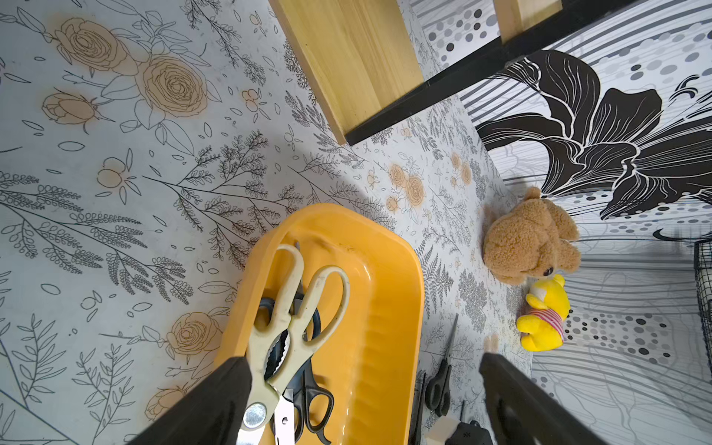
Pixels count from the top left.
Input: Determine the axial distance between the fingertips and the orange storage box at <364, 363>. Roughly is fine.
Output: 11 centimetres.
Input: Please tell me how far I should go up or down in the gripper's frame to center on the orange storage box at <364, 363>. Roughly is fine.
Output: Down by 15 centimetres.
